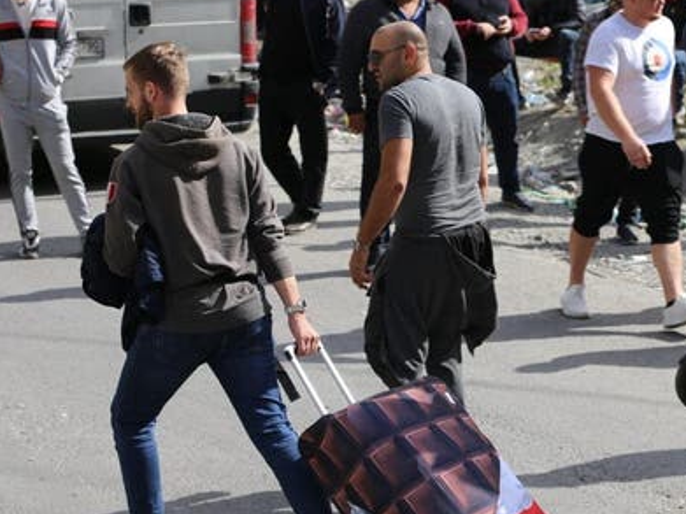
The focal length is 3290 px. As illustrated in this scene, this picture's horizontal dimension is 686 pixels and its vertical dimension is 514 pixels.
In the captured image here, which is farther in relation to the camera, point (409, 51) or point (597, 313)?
point (597, 313)

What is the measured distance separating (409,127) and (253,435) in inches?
49.8

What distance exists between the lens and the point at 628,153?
15.0 metres

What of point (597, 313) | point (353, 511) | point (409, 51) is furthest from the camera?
point (597, 313)

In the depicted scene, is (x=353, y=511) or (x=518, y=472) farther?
(x=518, y=472)

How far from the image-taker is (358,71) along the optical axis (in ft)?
55.7

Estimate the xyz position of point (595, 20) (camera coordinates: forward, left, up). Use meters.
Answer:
(17.39, -1.34, 1.26)

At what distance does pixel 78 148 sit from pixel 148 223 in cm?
1450

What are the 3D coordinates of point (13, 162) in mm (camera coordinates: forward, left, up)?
(18422, 1844, 530)

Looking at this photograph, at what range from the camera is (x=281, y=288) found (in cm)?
1017

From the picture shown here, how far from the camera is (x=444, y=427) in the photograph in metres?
9.20

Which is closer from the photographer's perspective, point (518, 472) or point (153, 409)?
point (153, 409)

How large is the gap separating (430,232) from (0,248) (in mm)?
8429

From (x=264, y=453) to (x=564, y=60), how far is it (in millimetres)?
17212

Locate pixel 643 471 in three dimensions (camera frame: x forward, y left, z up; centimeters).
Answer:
(1235, -113, -81)

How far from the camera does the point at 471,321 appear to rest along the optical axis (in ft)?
37.3

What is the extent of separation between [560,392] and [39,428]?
2324 mm

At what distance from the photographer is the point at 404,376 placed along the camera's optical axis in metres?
11.0

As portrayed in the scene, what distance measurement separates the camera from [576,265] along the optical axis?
1599 cm

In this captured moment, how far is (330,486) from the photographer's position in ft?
30.4

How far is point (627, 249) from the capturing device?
18795 millimetres

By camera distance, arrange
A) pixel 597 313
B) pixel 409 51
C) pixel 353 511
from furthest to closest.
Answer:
pixel 597 313 > pixel 409 51 > pixel 353 511

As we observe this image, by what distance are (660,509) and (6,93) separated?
760cm
